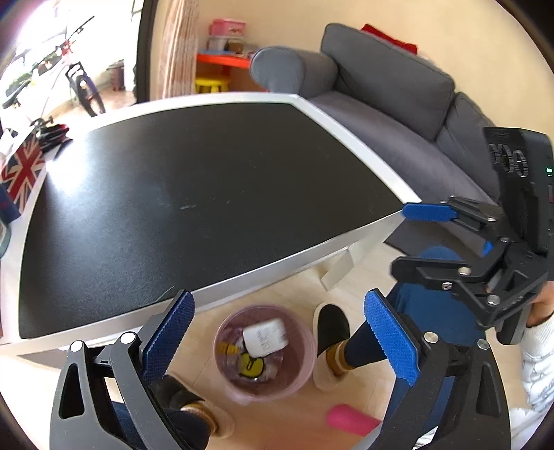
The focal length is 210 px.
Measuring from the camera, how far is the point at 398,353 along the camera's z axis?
0.068m

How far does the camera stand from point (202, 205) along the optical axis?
0.797 feet

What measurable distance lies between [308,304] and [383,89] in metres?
1.103

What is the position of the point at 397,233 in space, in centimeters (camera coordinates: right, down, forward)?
(53.4, -0.6, 86.0)

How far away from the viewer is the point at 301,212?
10.73 inches

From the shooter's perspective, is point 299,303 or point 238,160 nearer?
point 238,160

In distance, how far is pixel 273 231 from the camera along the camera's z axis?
0.244 metres

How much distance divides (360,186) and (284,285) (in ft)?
1.467

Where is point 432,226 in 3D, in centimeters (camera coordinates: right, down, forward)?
(64.2, -3.6, 73.0)

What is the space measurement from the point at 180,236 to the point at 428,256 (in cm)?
34.0

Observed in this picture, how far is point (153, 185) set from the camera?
24.4cm

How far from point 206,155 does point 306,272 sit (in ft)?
1.803

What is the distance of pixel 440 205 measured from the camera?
16.4 centimetres

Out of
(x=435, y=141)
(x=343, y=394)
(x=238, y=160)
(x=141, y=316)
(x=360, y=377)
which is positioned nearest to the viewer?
(x=141, y=316)

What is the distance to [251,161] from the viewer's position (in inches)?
12.47

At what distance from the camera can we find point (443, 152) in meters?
0.883

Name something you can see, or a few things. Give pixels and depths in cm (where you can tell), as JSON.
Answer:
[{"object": "bench", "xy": [208, 194], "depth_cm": 25.5}, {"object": "grey sofa", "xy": [387, 100], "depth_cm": 86.0}, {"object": "pink cylinder", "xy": [349, 419]}, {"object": "white packet", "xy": [265, 338], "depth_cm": 54.4}]

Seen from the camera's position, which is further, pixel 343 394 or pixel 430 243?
pixel 430 243
